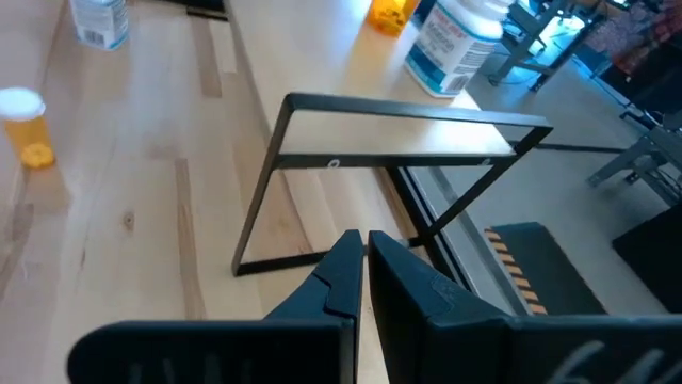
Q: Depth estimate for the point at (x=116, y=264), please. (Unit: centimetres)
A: 25.3 cm
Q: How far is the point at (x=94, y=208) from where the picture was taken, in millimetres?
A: 271 mm
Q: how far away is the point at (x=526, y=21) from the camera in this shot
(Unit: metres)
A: 2.882 m
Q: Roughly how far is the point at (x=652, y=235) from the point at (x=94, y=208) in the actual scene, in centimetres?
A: 253.5 cm
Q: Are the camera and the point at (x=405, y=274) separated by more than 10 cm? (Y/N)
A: N
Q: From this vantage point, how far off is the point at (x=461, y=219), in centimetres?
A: 175.2 cm
